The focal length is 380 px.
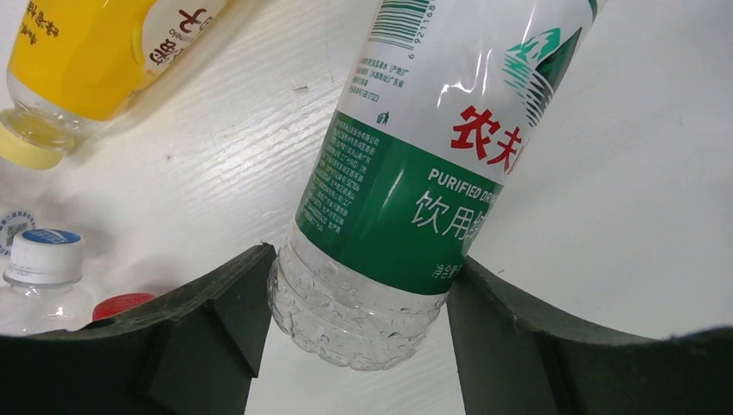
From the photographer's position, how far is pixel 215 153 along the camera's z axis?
225 millimetres

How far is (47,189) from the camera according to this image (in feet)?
0.740

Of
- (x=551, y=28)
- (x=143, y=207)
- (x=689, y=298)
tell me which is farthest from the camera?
(x=689, y=298)

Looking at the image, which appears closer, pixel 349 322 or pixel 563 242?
pixel 349 322

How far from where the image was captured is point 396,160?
0.098m

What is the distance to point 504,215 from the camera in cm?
23.8

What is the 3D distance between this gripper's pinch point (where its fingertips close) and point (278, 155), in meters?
0.106

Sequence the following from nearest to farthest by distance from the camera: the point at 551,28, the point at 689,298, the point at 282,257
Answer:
the point at 551,28 → the point at 282,257 → the point at 689,298

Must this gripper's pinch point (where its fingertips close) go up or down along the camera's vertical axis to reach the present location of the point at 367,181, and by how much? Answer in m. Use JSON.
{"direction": "up", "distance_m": 0.025}

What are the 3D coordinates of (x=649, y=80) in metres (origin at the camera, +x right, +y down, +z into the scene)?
(0.170, -0.080, 0.226)

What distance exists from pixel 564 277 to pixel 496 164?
0.181 meters

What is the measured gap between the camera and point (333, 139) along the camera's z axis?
4.30 inches

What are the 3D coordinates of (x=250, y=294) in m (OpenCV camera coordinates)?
(-0.037, 0.025, 0.115)

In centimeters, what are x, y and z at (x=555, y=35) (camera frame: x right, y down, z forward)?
(4.6, -4.4, 9.3)

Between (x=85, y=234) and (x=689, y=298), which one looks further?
(x=689, y=298)

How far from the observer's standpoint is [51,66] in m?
0.168

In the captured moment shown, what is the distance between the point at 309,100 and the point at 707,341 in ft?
0.702

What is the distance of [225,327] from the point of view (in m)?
0.096

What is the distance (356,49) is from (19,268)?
212mm

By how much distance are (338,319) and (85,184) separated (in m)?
0.207

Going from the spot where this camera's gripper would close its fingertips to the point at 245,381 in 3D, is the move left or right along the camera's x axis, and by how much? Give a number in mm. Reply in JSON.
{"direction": "left", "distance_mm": 33}

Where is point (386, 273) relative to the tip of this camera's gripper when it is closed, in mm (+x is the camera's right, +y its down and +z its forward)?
(9, 1, -46)

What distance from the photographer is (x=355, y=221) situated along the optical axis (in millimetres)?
103

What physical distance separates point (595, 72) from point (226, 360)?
0.248m

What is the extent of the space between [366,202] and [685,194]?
24.7cm

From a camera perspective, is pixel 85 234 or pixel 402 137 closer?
pixel 402 137

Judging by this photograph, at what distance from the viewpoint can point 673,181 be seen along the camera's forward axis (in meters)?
0.238
